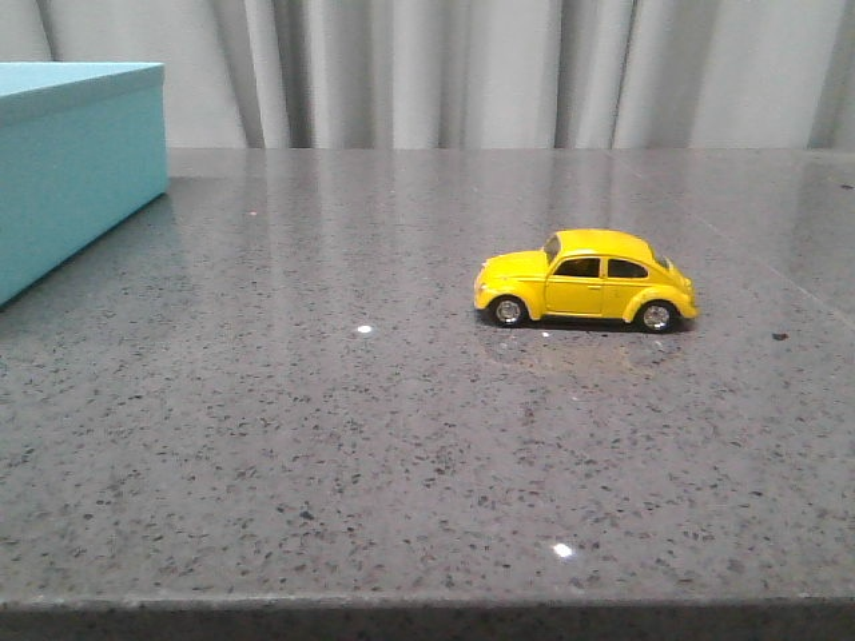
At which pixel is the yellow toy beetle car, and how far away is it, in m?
(616, 275), 0.304 m
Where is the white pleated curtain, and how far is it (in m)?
(242, 74), 0.791 m
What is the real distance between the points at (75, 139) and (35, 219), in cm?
6.9
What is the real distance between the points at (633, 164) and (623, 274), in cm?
50.1
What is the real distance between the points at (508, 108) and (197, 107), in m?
0.35
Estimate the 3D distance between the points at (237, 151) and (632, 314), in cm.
57.8
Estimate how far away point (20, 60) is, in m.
0.70
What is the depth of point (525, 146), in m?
0.75
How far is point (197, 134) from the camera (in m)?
0.74
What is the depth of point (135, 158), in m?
0.48
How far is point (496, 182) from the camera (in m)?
0.78
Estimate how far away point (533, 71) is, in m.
0.72
